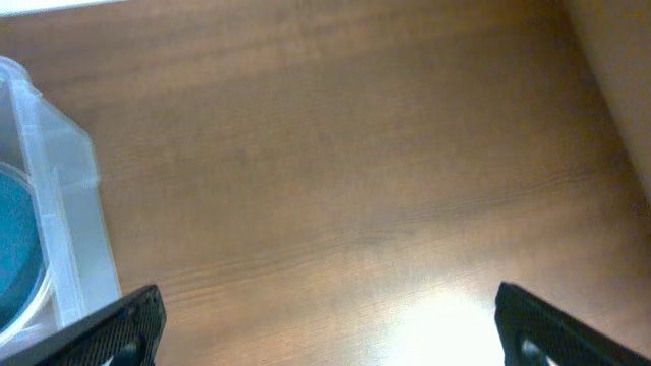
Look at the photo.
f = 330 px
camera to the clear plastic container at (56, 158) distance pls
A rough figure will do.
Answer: around 0.31 m
